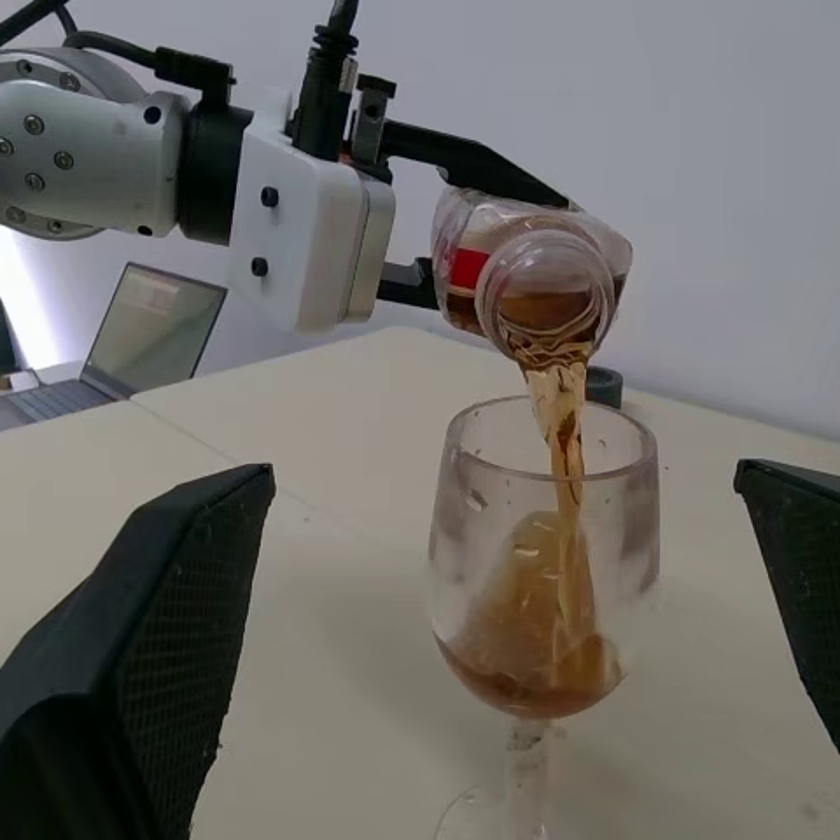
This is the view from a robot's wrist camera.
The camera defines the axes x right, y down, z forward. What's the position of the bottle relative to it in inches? [1.0, -1.6, 7.6]
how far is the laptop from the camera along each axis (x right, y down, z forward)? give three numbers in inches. [-15.6, -5.6, 39.0]
